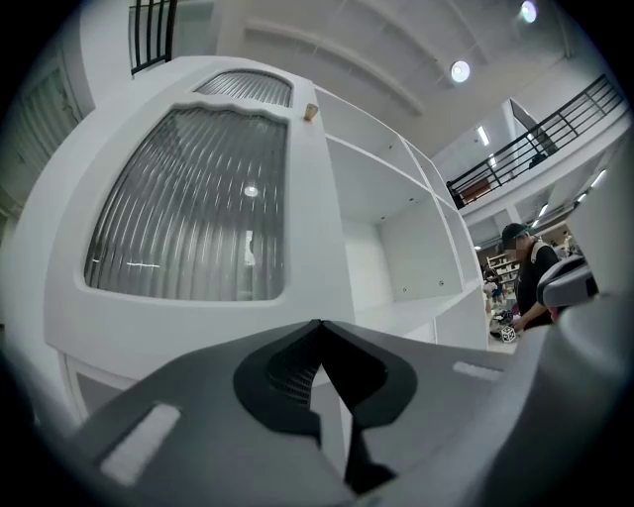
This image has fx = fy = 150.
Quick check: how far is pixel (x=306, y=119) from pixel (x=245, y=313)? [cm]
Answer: 27.2 cm.
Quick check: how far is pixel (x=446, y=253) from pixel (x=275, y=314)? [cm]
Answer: 45.4 cm.
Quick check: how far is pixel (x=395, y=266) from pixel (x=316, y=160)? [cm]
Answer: 46.4 cm.
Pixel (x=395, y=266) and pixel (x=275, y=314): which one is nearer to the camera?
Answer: Pixel (x=275, y=314).
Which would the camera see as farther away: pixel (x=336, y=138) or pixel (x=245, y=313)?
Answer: Pixel (x=336, y=138).
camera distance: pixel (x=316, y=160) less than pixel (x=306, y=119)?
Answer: Yes.
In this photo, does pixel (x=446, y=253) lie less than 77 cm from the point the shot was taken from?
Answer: Yes.
